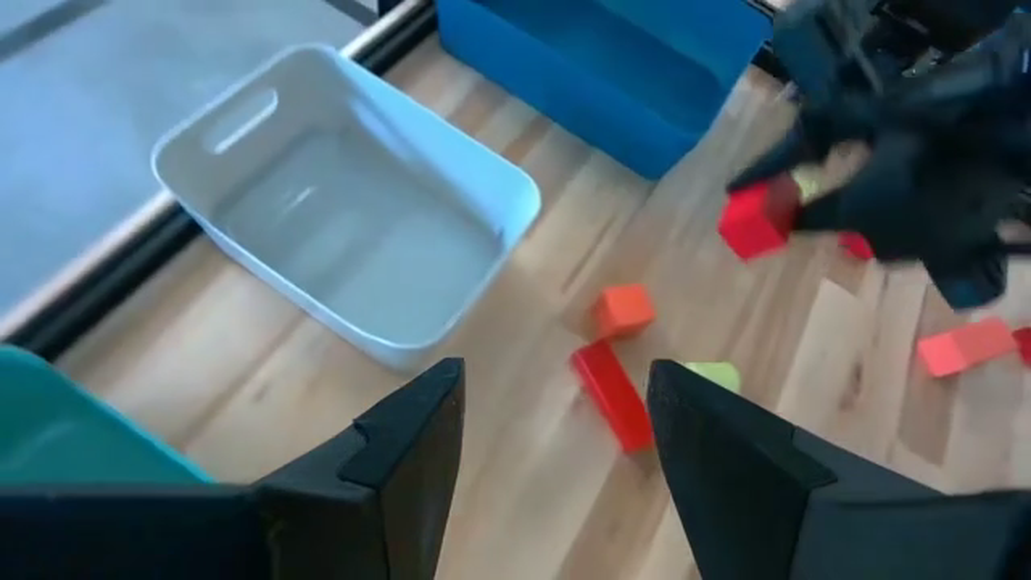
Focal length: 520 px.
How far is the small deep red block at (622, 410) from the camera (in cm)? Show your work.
Real size ≈ 7.5 cm
Opposite edges: (586, 347), (644, 447)
Apparent size = √((644 - 586)² + (447 - 347)²) = 116 px
Depth = focal length × real size / apparent size = 520 × 7.5 / 116 = 33.6 cm
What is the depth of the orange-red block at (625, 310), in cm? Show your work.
Real size ≈ 4.3 cm
Opposite edges: (593, 314), (653, 307)
Apparent size = √((653 - 593)² + (314 - 307)²) = 60 px
Depth = focal length × real size / apparent size = 520 × 4.3 / 60 = 37.3 cm
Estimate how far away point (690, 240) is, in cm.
42.7
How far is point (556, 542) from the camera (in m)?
0.313
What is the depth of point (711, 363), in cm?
37.9
